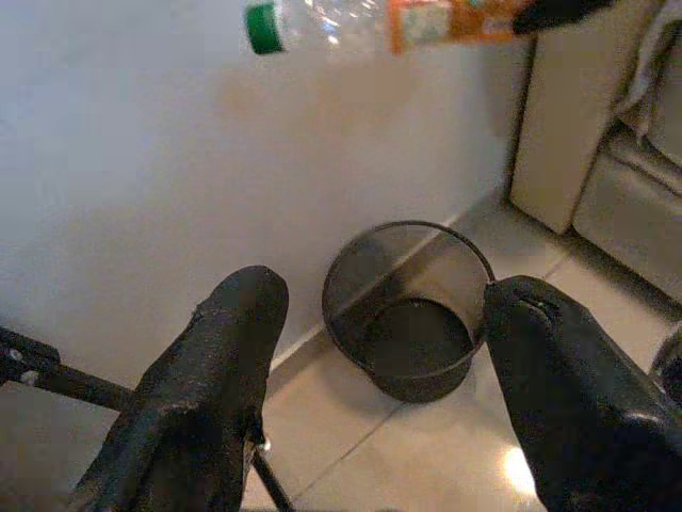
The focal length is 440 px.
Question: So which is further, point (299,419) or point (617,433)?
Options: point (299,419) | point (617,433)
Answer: point (299,419)

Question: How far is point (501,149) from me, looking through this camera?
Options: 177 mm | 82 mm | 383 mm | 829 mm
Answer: 829 mm

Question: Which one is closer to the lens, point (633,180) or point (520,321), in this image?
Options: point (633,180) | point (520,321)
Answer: point (520,321)

